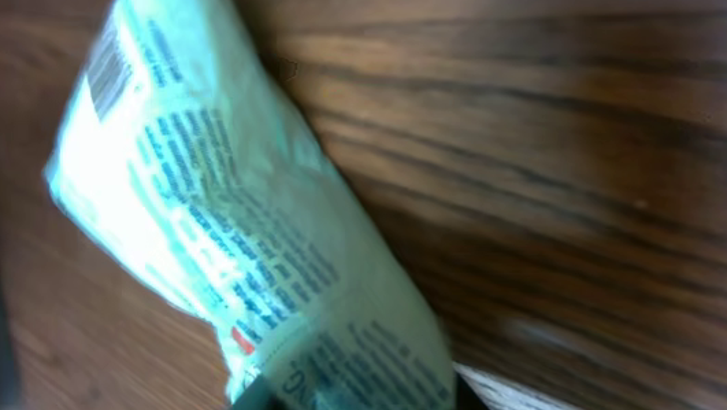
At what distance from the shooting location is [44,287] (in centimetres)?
21.4

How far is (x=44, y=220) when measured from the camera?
7.78 inches

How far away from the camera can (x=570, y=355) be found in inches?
3.57

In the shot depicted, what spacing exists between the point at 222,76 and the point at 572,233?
7.8 centimetres

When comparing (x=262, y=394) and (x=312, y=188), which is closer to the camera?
(x=262, y=394)

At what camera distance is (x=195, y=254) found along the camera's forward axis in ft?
0.28

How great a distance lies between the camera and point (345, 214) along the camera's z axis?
0.315 ft

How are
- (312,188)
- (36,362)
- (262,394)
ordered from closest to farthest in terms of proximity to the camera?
1. (262,394)
2. (312,188)
3. (36,362)

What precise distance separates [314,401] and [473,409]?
2.6 centimetres

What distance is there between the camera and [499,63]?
8.5 centimetres

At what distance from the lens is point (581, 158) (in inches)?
3.21

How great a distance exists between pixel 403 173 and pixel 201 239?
45 mm

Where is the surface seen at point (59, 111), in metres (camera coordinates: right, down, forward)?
(-0.118, -0.036, 0.170)

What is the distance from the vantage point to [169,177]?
88mm

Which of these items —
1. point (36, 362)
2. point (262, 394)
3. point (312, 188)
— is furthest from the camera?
point (36, 362)

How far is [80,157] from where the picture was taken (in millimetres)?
103

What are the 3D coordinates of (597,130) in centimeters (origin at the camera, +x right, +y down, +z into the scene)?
(4.2, -1.3, 7.9)

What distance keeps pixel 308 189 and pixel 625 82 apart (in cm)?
6.2

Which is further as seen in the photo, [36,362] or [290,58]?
[36,362]

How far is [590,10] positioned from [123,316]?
18.9 cm

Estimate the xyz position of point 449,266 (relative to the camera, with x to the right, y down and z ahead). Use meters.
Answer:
(0.019, 0.014, 0.100)

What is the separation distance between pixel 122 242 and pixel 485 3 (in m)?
0.09
